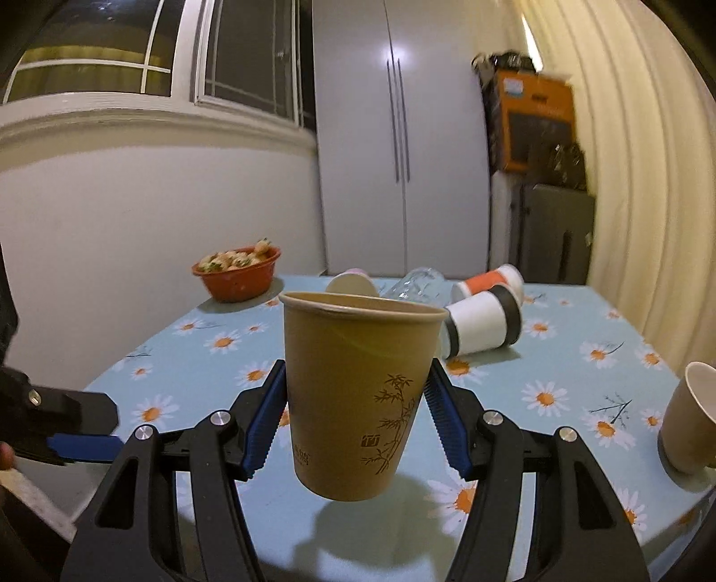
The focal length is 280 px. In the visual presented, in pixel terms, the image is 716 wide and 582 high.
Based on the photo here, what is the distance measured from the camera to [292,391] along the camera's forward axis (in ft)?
0.324

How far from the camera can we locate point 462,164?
52.91 inches

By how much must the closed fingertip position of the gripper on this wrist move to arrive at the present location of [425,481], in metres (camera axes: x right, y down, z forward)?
(0.049, 0.093, 0.029)

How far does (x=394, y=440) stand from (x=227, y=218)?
99.5cm

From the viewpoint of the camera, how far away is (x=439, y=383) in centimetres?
9.8

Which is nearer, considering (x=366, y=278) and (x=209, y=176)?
(x=366, y=278)

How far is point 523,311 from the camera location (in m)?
0.375

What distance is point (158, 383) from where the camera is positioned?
26.3 centimetres

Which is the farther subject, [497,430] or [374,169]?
[374,169]

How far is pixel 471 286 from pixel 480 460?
1.036ft

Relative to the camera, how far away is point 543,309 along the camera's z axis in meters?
0.371

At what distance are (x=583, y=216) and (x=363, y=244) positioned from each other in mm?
1257

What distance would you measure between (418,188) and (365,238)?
0.447 m

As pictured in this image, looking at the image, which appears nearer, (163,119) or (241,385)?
(241,385)

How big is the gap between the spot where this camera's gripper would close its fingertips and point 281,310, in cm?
34.1

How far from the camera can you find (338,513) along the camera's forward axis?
139mm

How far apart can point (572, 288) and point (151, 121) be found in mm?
1109

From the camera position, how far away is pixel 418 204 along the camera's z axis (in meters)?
1.504

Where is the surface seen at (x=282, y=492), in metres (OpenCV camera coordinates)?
(-0.051, 0.138, 0.154)

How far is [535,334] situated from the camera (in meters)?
0.312

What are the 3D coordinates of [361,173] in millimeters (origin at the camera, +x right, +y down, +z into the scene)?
(40, -738, 1513)

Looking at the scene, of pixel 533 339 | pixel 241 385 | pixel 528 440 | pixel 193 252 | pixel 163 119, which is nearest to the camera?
pixel 528 440

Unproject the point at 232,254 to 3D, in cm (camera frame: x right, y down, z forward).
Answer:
(-24.7, -8.6, 51.4)

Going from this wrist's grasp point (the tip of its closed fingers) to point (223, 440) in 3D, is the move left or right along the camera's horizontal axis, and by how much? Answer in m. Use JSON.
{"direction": "left", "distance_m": 0.040}

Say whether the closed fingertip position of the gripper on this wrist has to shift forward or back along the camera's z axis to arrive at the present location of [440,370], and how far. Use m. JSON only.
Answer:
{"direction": "back", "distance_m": 0.025}

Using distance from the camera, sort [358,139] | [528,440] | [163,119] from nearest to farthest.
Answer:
[528,440], [163,119], [358,139]

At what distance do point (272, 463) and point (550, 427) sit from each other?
0.771ft
